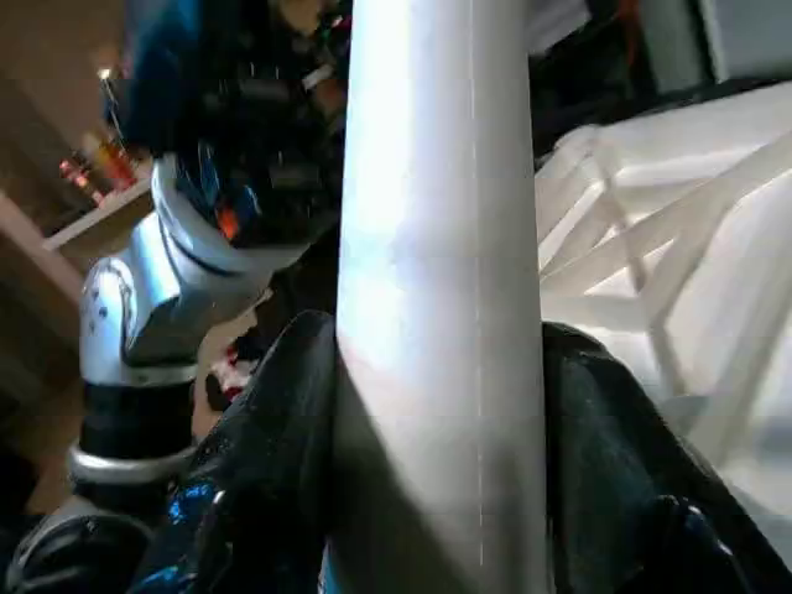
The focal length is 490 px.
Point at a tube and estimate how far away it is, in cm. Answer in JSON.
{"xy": [438, 452], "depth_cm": 7.9}
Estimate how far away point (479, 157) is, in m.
0.090
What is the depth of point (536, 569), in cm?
8.1
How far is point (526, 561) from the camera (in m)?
0.080
